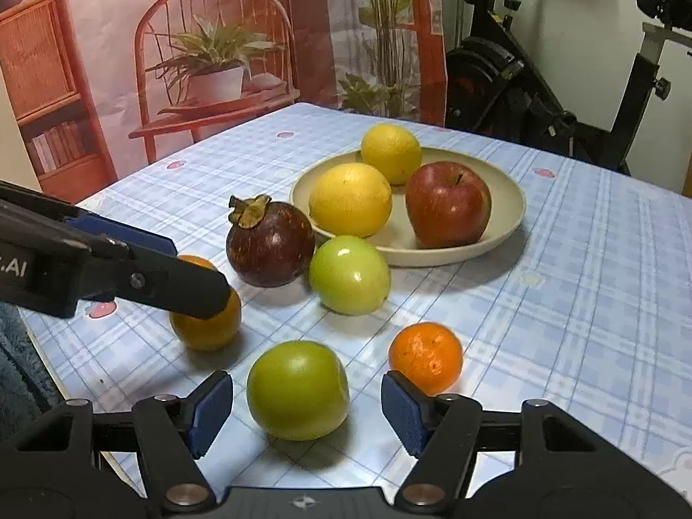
The green apple seen at <296, 384> is roughly 0.04 meters across.
Straight-line distance, the big lemon seen at <350, 199> to the cream plate seen at <506, 190>: 0.15 meters.
